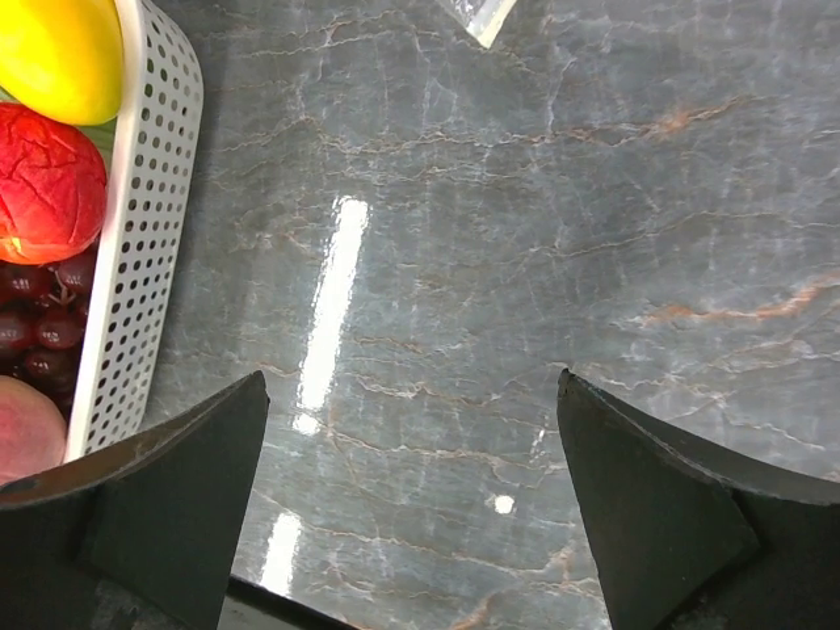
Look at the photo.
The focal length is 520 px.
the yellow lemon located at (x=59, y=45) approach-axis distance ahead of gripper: 0.131 m
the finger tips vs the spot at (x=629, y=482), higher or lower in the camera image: higher
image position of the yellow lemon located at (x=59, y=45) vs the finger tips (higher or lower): higher
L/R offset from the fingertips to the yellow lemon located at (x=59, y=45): left: 0.138 m
